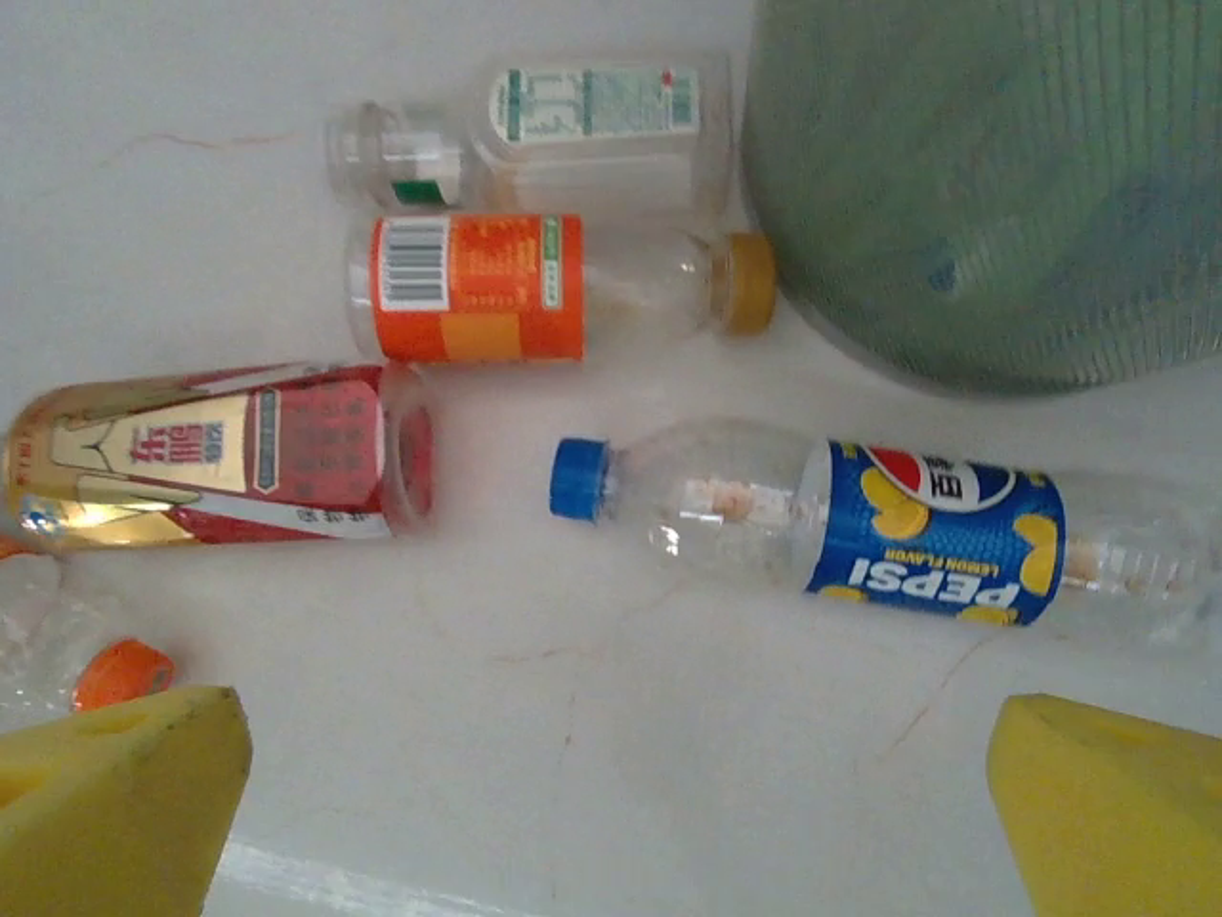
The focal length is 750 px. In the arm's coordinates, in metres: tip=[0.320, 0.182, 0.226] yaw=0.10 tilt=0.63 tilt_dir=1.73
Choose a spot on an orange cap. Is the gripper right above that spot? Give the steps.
Orange cap: pixel (128, 669)
Going straight down, the gripper lands at: (634, 629)
Error right in the picture ≈ -0.187 m
Error up in the picture ≈ -0.016 m
Picture right, in the arm's axes = (cos(yaw), sin(yaw)) = (cos(0.10), sin(0.10)) = (0.995, 0.100)
Picture up, in the arm's axes = (-sin(yaw), cos(yaw)) = (-0.100, 0.995)
Move = error right × picture right + error up × picture up = -0.187 × (0.995, 0.100) + (-0.016) × (-0.100, 0.995) = (-0.184, -0.035) m
New position = tip + move = (0.320, 0.182) + (-0.184, -0.035) = (0.136, 0.147) m
Length of the move = √((-0.184)² + (-0.035)²) = 0.187 m
Lined up (within 0.02 m)? 0.187 ≥ 0.02, so no
